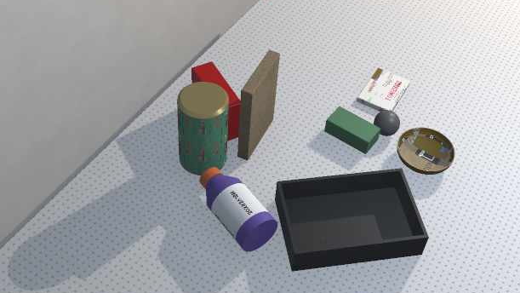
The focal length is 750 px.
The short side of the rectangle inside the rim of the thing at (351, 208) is 10.3 cm.
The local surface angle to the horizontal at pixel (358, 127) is 0°.
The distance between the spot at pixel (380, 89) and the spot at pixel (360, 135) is 11.8 cm.
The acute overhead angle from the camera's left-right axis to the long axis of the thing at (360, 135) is 36°.
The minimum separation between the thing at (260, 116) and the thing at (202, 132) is 1.5 cm.
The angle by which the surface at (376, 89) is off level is 0°.
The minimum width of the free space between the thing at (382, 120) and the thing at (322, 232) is 8.2 cm.
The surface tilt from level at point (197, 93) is 0°.
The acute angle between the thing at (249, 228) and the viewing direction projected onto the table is 40°.
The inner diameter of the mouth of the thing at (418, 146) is 7.9 cm.
